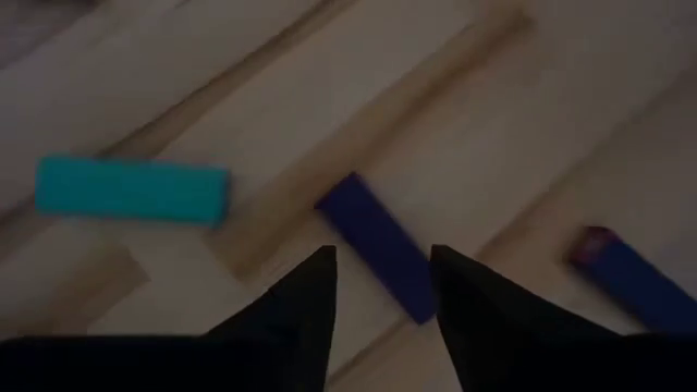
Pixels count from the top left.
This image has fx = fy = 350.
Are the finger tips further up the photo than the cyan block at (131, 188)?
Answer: no
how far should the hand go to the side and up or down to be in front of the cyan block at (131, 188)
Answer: left: 10.4 cm / up: 0.8 cm
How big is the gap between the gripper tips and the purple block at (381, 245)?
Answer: 5.4 cm
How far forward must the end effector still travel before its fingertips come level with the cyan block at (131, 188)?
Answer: 4.5 cm
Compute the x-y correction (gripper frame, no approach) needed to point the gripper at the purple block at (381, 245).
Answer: right: 0.4 cm / down: 2.0 cm
